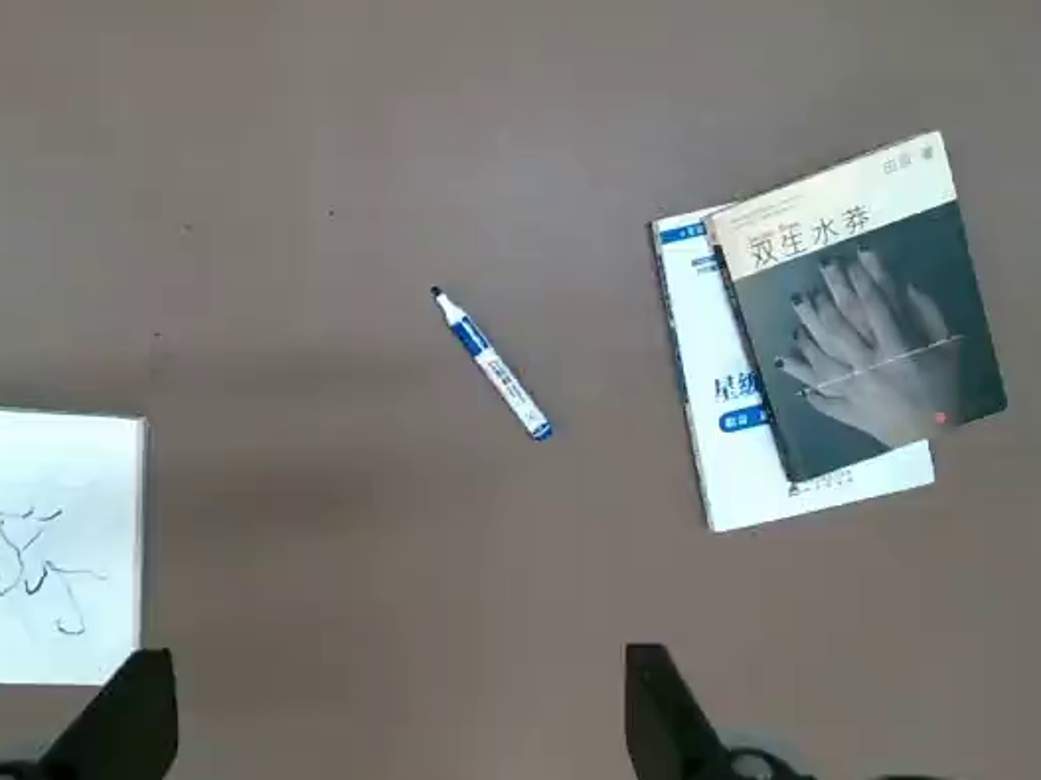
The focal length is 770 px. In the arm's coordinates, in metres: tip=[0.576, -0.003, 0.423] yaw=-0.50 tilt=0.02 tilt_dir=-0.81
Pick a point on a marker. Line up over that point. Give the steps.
Marker: pixel (490, 366)
Spot straight below the gripper: (428, 388)
Gap right in the image ≈ 0.045 m
Gap up in the image ≈ 0.017 m
Image right, in the arm's axes = (cos(yaw), sin(yaw)) = (cos(-0.50), sin(-0.50)) = (0.878, -0.479)
Image up, in the arm's axes = (-sin(yaw), cos(yaw)) = (0.479, 0.878)
Move = gap right × image right + gap up × image up = 0.045 × (0.878, -0.479) + 0.017 × (0.479, 0.878) = (0.048, -0.007) m
Goal = tip + move = (0.576, -0.003) + (0.048, -0.007) = (0.624, -0.010) m
Distance to move = √(0.048² + (-0.007)²) = 0.049 m
Lined up to begin with (within 0.02 m)? 0.049 ≥ 0.02, so no
